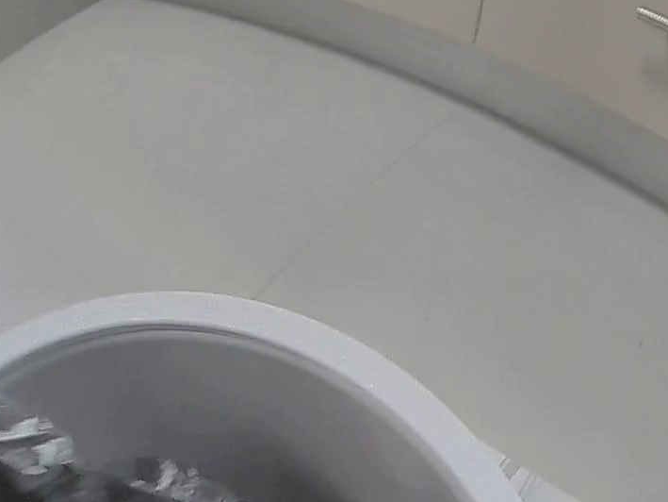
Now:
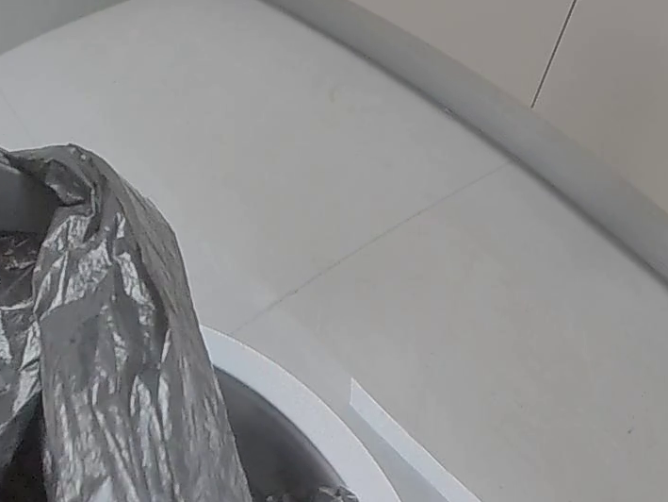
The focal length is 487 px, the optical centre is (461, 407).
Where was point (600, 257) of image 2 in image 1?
[573, 179]
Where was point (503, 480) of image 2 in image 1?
[527, 415]
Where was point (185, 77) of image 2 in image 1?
[116, 94]
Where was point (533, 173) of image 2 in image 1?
[488, 110]
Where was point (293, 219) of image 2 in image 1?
[259, 205]
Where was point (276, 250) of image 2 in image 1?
[249, 239]
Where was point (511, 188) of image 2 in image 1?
[469, 129]
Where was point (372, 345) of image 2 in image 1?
[367, 311]
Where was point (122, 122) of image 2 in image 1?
[64, 152]
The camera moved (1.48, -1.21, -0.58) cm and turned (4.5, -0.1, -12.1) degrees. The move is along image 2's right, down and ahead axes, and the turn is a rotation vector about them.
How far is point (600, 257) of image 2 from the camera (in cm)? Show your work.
Match in image 1: (573, 179)
Lens distortion: too large to triangulate
Estimated depth: about 56.1 cm
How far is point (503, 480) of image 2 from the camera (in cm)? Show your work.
Match in image 1: (527, 415)
Lens distortion: small
Corrected for the turn = (527, 415) rotated by (-4.5, 0.1, 12.1) degrees = (521, 467)
Shift in x = 521 - 503 = 18 px
Pixels from centre = 521 - 461 = 60 px
Depth = (focal length * move right - pixels from centre * move ahead) / shift = (487 * 1.48 - 60 * (-0.58)) / 18 = (720.76 - (-34.8)) / 18 = 755.56 / 18 = 42.0 cm
